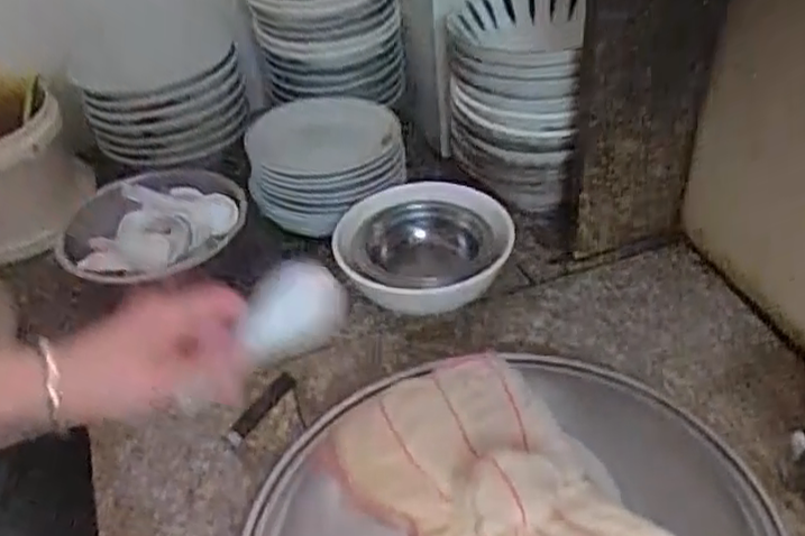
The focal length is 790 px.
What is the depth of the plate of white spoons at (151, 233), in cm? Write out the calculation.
Opposite edges: (55, 253), (248, 202)
Real span: about 21.4 cm
Apparent span = sqrt((248 - 55)^2 + (253 - 202)^2) = 200 px
Depth = focal length * real span / apparent span = 790 * 21.4 / 200 = 84.5 cm
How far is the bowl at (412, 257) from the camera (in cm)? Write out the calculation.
Opposite edges: (331, 245), (514, 245)
Real span: about 18.3 cm
Apparent span = 514 - 331 = 183 px
Depth = focal length * real span / apparent span = 790 * 18.3 / 183 = 79.0 cm
